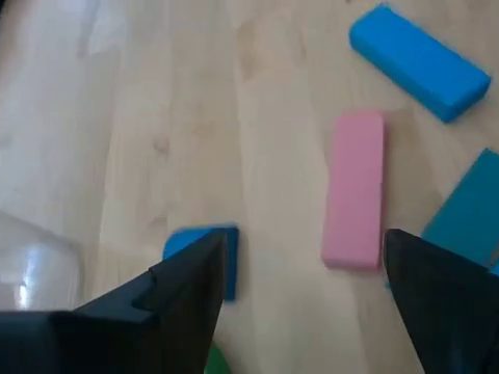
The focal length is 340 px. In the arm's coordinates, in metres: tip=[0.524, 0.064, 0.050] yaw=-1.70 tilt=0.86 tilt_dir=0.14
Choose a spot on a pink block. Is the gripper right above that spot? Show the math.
Pink block: at (351, 233)
Spot straight below the gripper: (332, 280)
Error right in the picture ~ 0.012 m
Error up in the picture ~ 0.016 m
Picture right, in the arm's axes = (cos(yaw), sin(yaw)) = (cos(-1.70), sin(-1.70)) = (-0.129, -0.992)
Picture up, in the arm's axes = (-sin(yaw), cos(yaw)) = (0.992, -0.129)
Move = error right * picture right + error up * picture up = 0.012 * (-0.129, -0.992) + 0.016 * (0.992, -0.129) = (0.014, -0.014) m
Goal = tip + move = (0.524, 0.064) + (0.014, -0.014) = (0.538, 0.050) m
Distance to move = sqrt(0.014**2 + (-0.014)**2) = 0.01980 m
Lined up (within 0.02 m)? 0.01980 < 0.02, so yes
